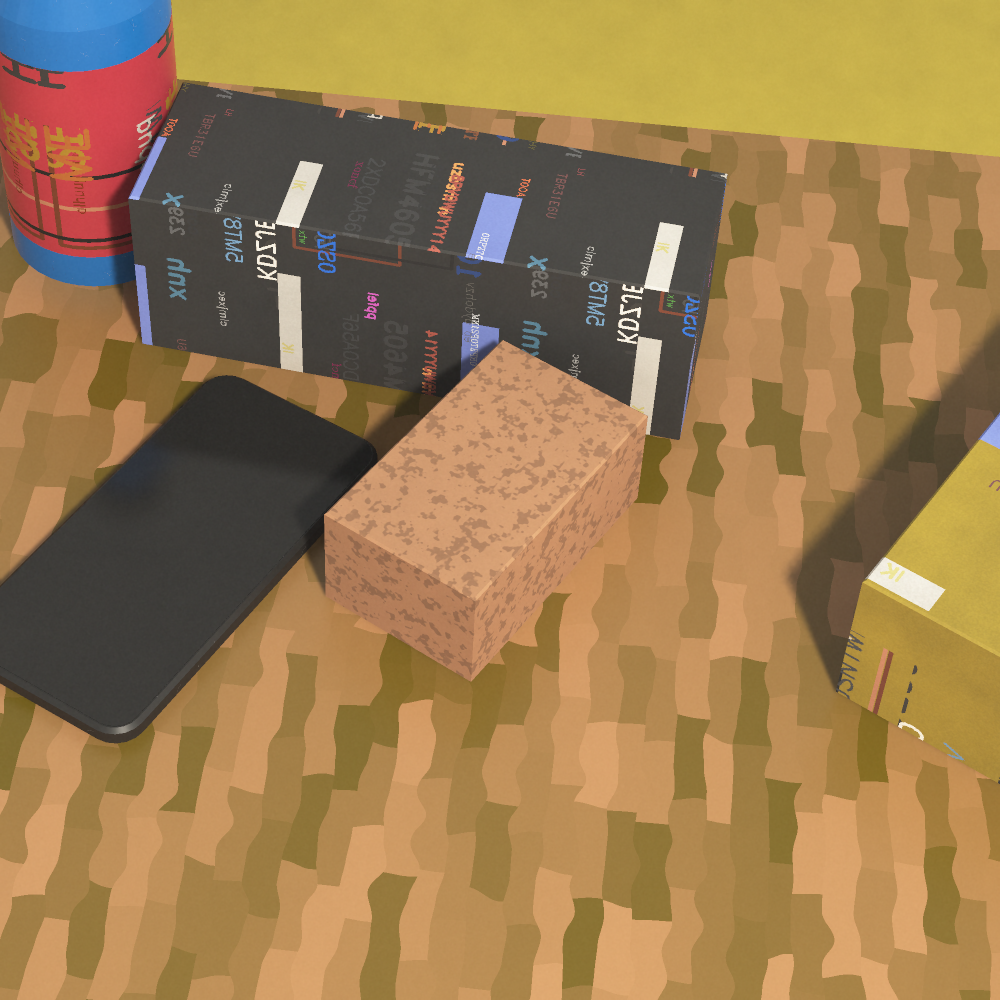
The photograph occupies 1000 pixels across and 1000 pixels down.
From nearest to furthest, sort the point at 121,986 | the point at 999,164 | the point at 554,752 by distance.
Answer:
the point at 121,986 → the point at 554,752 → the point at 999,164

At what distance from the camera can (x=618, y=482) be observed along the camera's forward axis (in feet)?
2.729

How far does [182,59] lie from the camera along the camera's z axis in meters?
2.322

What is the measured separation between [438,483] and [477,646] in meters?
0.056

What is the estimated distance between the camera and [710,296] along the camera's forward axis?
929 mm

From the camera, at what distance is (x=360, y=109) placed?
3.259 feet

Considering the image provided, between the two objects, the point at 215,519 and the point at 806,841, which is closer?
the point at 806,841

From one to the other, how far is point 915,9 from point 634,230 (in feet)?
5.483

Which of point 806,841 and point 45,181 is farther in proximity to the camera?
point 45,181

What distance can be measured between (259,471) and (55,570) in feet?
0.266

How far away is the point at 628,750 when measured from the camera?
0.786 metres

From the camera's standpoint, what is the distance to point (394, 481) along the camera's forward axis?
800mm

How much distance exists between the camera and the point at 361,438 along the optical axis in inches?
33.89

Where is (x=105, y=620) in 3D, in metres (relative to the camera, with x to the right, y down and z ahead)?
(-0.131, 0.040, 0.801)

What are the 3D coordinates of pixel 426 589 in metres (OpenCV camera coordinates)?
(-0.024, 0.029, 0.781)

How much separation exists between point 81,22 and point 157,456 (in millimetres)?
152

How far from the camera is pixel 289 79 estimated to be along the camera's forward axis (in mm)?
2309
